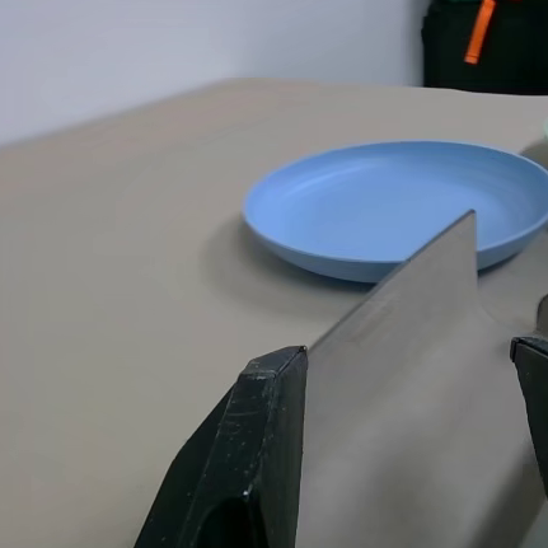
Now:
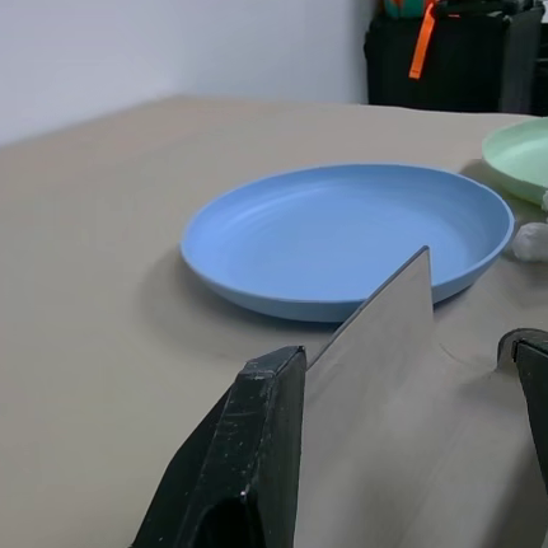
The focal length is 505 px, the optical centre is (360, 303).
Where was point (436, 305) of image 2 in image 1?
[481, 272]
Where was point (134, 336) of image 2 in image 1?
[200, 289]
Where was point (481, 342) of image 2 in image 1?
[521, 305]
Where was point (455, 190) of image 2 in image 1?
[503, 167]
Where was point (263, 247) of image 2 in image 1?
[319, 215]
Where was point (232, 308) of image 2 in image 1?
[288, 269]
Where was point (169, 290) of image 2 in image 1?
[232, 252]
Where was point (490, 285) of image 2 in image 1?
[534, 255]
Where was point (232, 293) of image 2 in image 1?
[290, 252]
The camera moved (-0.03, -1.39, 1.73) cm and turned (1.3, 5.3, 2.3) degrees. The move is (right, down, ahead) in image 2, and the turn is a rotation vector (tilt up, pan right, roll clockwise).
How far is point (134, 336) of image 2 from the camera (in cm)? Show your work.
Match in image 1: (200, 289)
Lens distortion: small
Corrected for the turn = (200, 289) rotated by (-1.3, -5.3, -2.3) degrees = (147, 308)
Disparity in y = 308 - 336 = -28 px
Pixels from centre = 308 - 303 = 5 px
Depth = (focal length * move down - pixels from centre * move ahead) / disparity = (505 * (-1.39) - 5 * 1.73) / (-28) = (-701.95 - 8.65) / (-28) = -710.6 / (-28) = 25.4 cm
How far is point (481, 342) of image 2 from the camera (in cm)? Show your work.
Match in image 1: (521, 305)
Lens distortion: small
Corrected for the turn = (521, 305) rotated by (-1.3, -5.3, -2.3) degrees = (471, 311)
Disparity in y = 311 - 342 = -31 px
Pixels from centre = 311 - 303 = 8 px
Depth = (focal length * move down - pixels from centre * move ahead) / disparity = (505 * (-1.39) - 8 * 1.73) / (-31) = (-701.95 - 13.84) / (-31) = -715.79 / (-31) = 23.1 cm
